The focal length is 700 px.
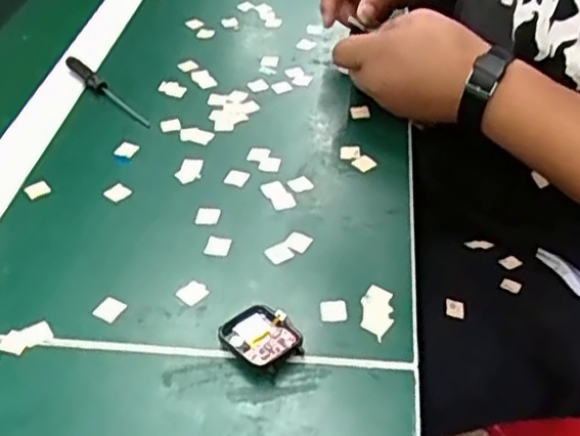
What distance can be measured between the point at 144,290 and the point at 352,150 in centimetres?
20.6

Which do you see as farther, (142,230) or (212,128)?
(212,128)

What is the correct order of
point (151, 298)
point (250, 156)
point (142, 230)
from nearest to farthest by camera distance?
point (151, 298) → point (142, 230) → point (250, 156)

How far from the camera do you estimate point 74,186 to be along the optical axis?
0.54 meters

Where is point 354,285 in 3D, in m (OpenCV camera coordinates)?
(0.042, 0.044, 0.451)

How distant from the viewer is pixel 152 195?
52.6 centimetres

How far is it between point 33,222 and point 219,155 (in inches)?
5.88

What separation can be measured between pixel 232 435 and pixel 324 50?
0.43 m

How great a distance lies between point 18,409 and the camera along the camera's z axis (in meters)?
0.39

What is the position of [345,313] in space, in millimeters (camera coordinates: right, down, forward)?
(34, 60, 433)

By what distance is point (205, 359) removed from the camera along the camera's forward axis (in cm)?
41.1

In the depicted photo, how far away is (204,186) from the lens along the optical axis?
20.98 inches

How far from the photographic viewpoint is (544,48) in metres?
0.54

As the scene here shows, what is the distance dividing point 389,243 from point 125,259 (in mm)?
181

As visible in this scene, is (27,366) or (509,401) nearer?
(27,366)

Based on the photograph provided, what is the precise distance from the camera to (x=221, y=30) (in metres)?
0.74

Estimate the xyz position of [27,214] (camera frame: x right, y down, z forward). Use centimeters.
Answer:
(-19.2, -0.3, 51.6)

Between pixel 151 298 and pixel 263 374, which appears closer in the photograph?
pixel 263 374

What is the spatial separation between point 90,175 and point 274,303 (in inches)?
7.91

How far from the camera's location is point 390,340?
416 millimetres

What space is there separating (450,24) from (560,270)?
0.788 ft

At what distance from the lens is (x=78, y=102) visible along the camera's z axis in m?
0.63

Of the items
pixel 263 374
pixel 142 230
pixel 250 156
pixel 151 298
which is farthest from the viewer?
pixel 250 156
